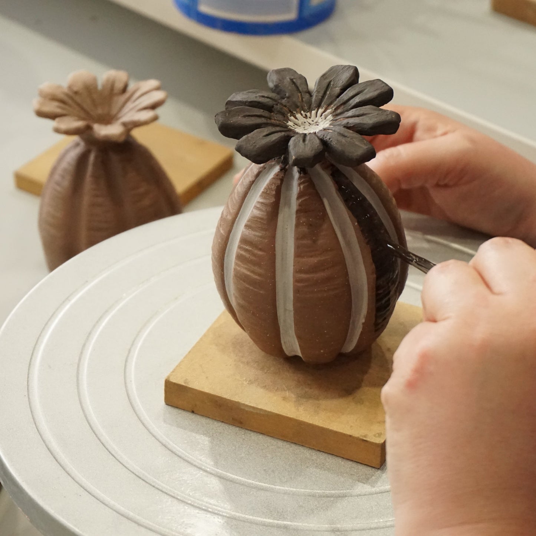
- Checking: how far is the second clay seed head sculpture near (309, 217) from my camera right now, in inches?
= 17
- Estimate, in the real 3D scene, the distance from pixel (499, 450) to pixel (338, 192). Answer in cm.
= 12
